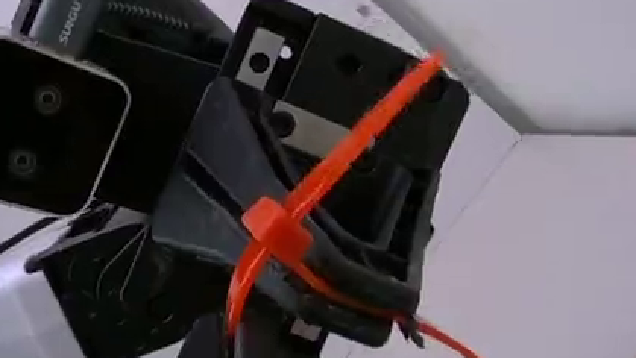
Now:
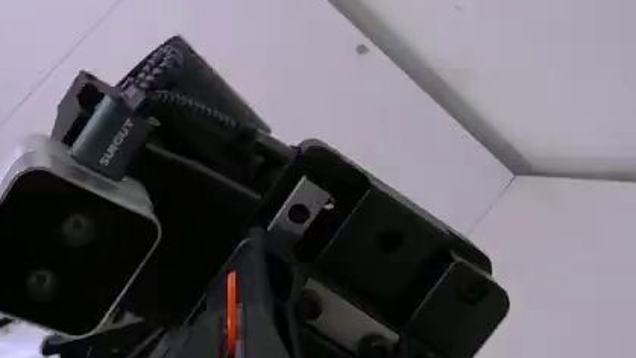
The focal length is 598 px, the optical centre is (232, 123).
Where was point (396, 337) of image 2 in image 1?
moved
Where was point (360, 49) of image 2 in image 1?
[362, 9]
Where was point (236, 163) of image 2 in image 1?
moved
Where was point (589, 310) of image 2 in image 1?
[598, 265]
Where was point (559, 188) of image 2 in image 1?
[566, 145]
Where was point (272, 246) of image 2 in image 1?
moved
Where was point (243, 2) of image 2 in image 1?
out of view
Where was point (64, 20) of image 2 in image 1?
out of view
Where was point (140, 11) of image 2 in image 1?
out of view
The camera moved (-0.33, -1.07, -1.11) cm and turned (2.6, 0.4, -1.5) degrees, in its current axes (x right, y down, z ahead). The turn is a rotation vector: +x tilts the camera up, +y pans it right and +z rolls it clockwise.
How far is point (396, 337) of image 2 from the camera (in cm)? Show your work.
In image 1: it moved, so can't triangulate
Depth by eye ≈ 14.9 cm
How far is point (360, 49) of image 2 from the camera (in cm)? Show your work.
In image 1: (362, 9)
Lens distortion: small
Corrected for the turn = (362, 9) rotated by (-2.6, -0.4, 1.5) degrees = (359, 40)
Parallax in y = 40 − 49 = -9 px, too small to triangulate
Depth by eye ≈ 88.6 cm
